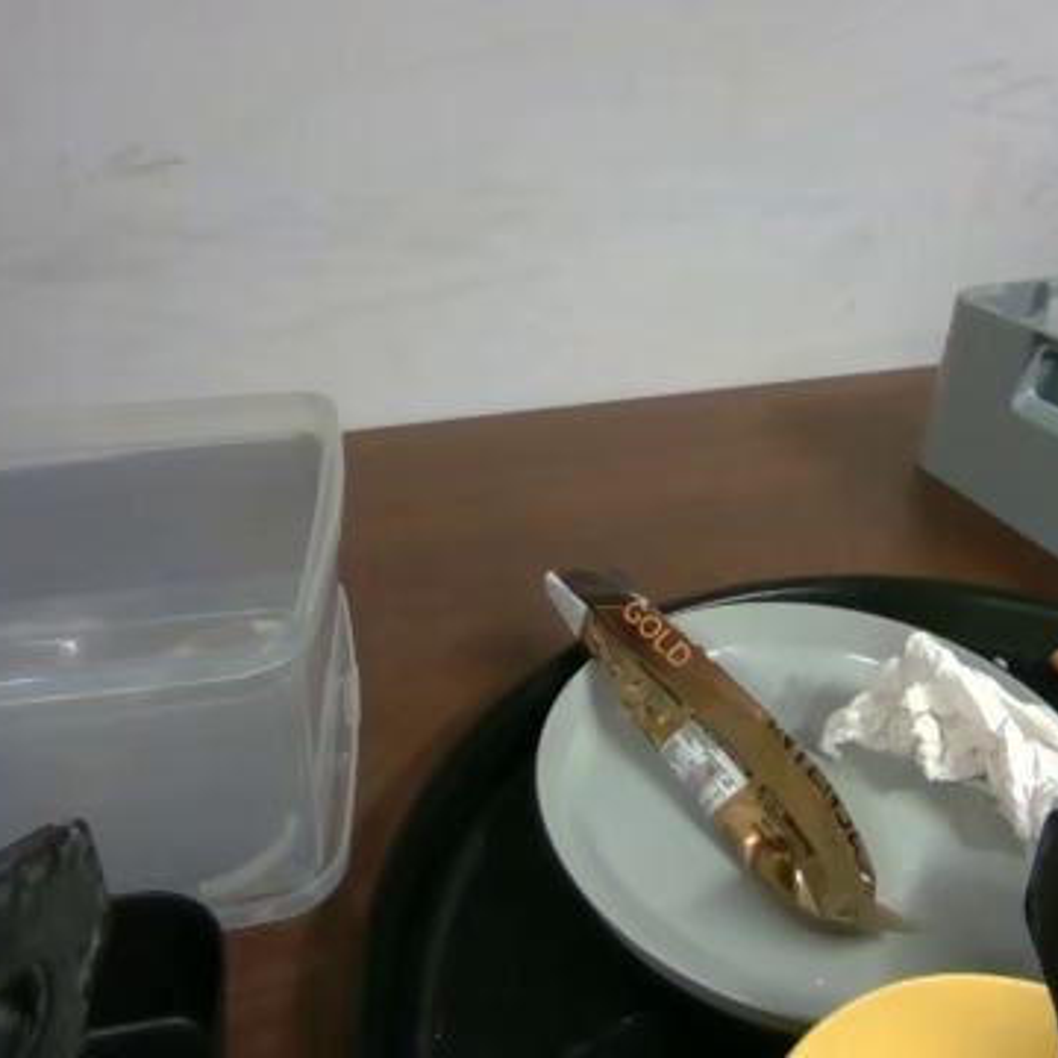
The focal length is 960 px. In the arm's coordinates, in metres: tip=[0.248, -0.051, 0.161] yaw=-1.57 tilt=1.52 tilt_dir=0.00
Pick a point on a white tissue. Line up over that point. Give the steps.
White tissue: pixel (936, 715)
Spot straight below the gripper: below the image
Gap right in the image ≈ 0.121 m
Gap up in the image ≈ 0.186 m
Image right, in the arm's axes = (cos(yaw), sin(yaw)) = (cos(-1.57), sin(-1.57)) = (0.001, -1.000)
Image up, in the arm's axes = (-sin(yaw), cos(yaw)) = (1.000, 0.001)
Move = gap right × image right + gap up × image up = 0.121 × (0.001, -1.000) + 0.186 × (1.000, 0.001) = (0.186, -0.121) m
Goal = tip + move = (0.248, -0.051) + (0.186, -0.121) = (0.434, -0.172) m
Length of the move = √(0.186² + (-0.121)²) = 0.222 m
Lined up to begin with (within 0.02 m)? 0.222 ≥ 0.02, so no
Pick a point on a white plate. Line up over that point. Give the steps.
White plate: pixel (695, 915)
Spot straight below the gripper: below the image
Gap right in the image ≈ 0.036 m
Gap up in the image ≈ 0.132 m
Image right, in the arm's axes = (cos(yaw), sin(yaw)) = (cos(-1.57), sin(-1.57)) = (0.001, -1.000)
Image up, in the arm's axes = (-sin(yaw), cos(yaw)) = (1.000, 0.001)
Move = gap right × image right + gap up × image up = 0.036 × (0.001, -1.000) + 0.132 × (1.000, 0.001) = (0.132, -0.036) m
Goal = tip + move = (0.248, -0.051) + (0.132, -0.036) = (0.380, -0.087) m
Length of the move = √(0.132² + (-0.036)²) = 0.137 m
Lined up to begin with (within 0.02 m)? 0.137 ≥ 0.02, so no
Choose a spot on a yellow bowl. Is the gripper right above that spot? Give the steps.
Yellow bowl: pixel (947, 1015)
Spot straight below the gripper: below the image
Gap right in the image ≈ 0.086 m
Gap up in the image ≈ 0.072 m
Image right, in the arm's axes = (cos(yaw), sin(yaw)) = (cos(-1.57), sin(-1.57)) = (0.001, -1.000)
Image up, in the arm's axes = (-sin(yaw), cos(yaw)) = (1.000, 0.001)
Move = gap right × image right + gap up × image up = 0.086 × (0.001, -1.000) + 0.072 × (1.000, 0.001) = (0.072, -0.086) m
Goal = tip + move = (0.248, -0.051) + (0.072, -0.086) = (0.320, -0.137) m
Length of the move = √(0.072² + (-0.086)²) = 0.112 m
Lined up (within 0.02 m)? 0.112 ≥ 0.02, so no
